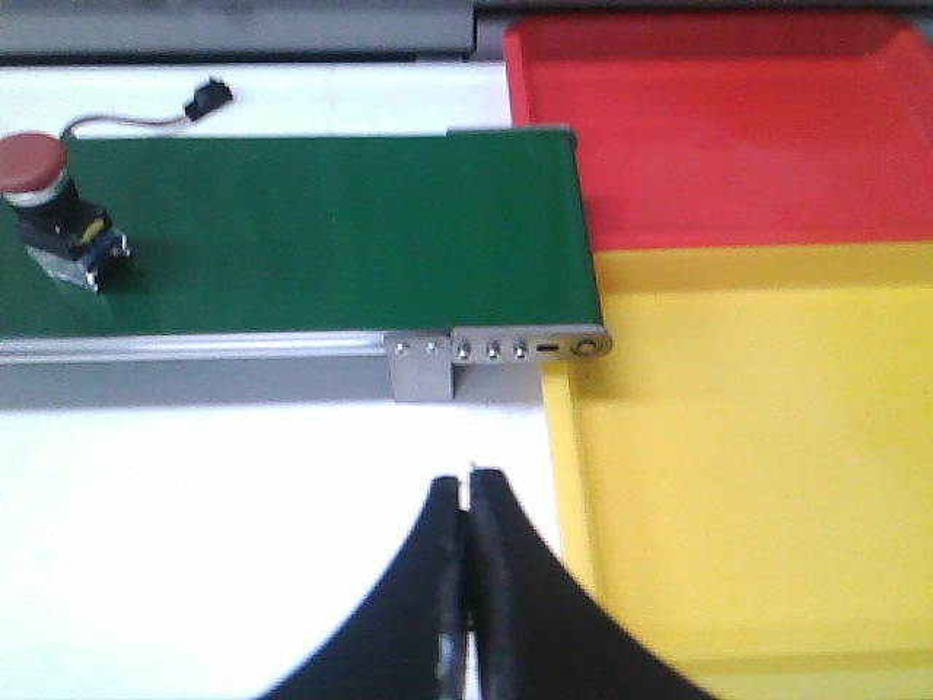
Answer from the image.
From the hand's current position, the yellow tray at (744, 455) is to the right.
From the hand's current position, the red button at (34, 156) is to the left.
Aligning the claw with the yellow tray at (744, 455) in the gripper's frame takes 145 millimeters right and 125 millimeters down.
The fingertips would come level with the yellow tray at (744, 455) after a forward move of 240 millimeters.
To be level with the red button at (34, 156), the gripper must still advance 225 millimeters.
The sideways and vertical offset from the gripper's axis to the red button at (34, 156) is 192 millimeters left and 32 millimeters up.
